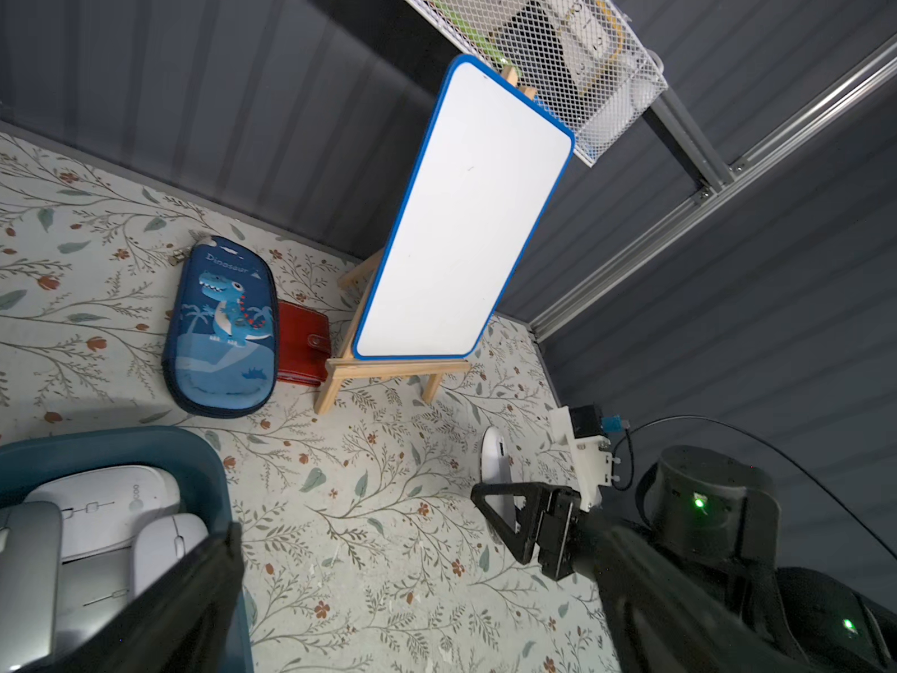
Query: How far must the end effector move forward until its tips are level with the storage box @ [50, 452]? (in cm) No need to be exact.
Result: 14 cm.
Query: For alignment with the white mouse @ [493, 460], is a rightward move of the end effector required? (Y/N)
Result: Y.
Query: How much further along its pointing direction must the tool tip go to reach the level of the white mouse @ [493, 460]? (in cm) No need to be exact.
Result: 23 cm.
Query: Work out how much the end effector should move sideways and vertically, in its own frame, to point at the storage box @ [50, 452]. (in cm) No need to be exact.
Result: Left 25 cm, then down 10 cm.
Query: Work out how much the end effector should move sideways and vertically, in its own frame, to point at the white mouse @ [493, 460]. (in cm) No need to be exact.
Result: Right 8 cm, then down 20 cm.
